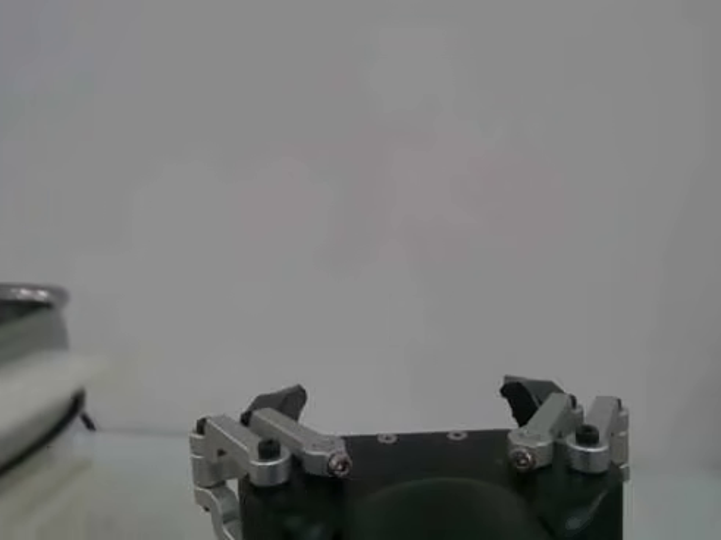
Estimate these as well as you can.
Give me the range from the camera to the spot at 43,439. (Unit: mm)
approximately 291 millimeters
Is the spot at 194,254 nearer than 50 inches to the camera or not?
yes
